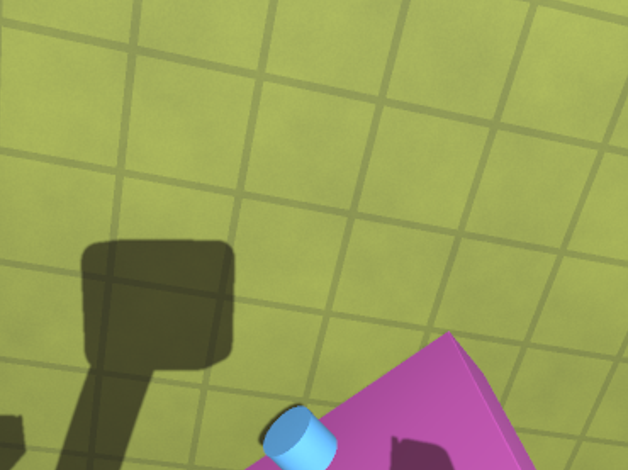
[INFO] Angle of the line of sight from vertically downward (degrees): 22°
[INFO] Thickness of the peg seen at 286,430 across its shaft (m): 0.02 m
